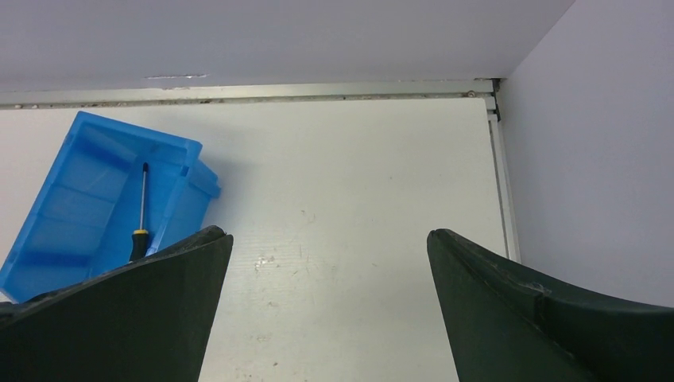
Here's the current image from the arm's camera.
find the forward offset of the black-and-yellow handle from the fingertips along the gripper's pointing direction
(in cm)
About 16.4 centimetres.
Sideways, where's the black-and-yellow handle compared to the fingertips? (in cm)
Left: 25.2 centimetres.
